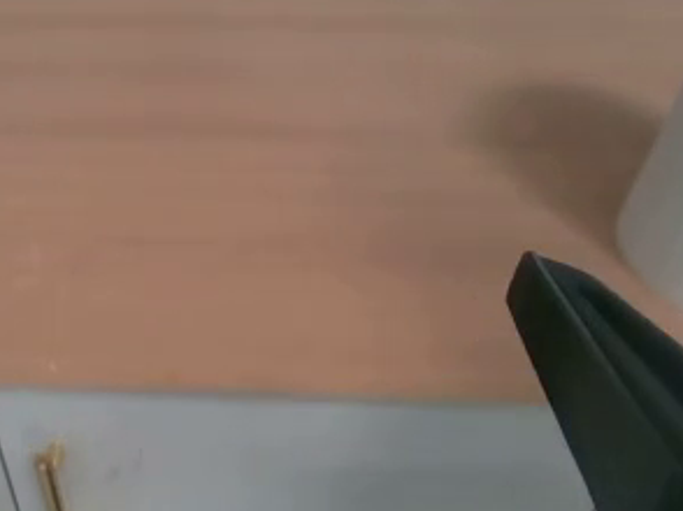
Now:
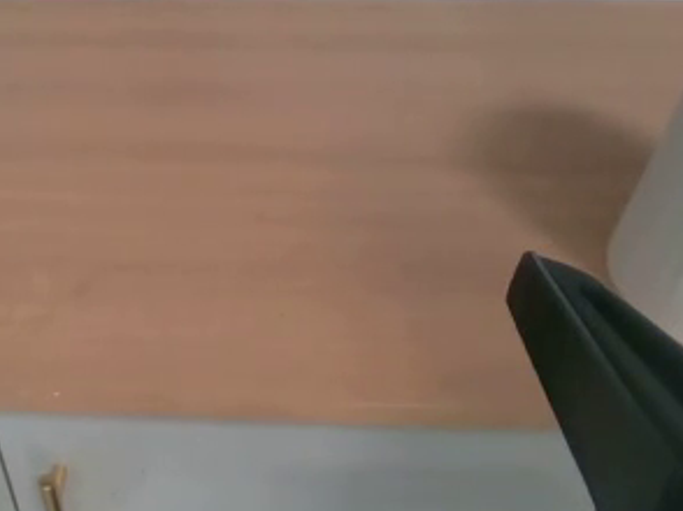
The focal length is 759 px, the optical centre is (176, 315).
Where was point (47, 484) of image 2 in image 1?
[43, 462]
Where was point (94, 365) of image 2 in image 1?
[90, 340]
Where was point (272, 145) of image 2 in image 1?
[274, 124]
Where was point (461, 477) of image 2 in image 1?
[467, 456]
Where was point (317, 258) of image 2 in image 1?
[319, 235]
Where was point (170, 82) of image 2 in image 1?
[170, 63]
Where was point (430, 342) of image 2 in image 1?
[436, 317]
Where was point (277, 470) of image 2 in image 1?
[279, 448]
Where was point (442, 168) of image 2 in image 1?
[447, 146]
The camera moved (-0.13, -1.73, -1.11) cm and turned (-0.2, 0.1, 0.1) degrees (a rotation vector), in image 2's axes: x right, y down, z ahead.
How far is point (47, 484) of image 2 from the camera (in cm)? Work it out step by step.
Match in image 1: (43, 462)
Lens distortion: small
Corrected for the turn = (43, 462) rotated by (0.2, -0.1, -0.1) degrees = (42, 460)
Parallax in y = 460 − 484 = -24 px
Pixels from centre = 460 − 315 = 145 px
Depth = (focal length × move down − pixels from centre × move ahead) ÷ parallax = (759 × (-1.73) − 145 × (-1.11)) ÷ (-24) = (-1313.07 − (-160.95)) ÷ (-24) = -1152.12 ÷ (-24) = 48.0 cm
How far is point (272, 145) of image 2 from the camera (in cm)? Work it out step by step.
Match in image 1: (274, 124)
Lens distortion: small
Corrected for the turn = (274, 124) rotated by (0.2, -0.1, -0.1) degrees = (272, 121)
Parallax in y = 121 − 145 = -24 px
Pixels from centre = 121 − 315 = -194 px
Depth = (focal length × move down − pixels from centre × move ahead) ÷ parallax = (759 × (-1.73) − (-194) × (-1.11)) ÷ (-24) = (-1313.07 − 215.34) ÷ (-24) = -1528.41 ÷ (-24) = 63.7 cm
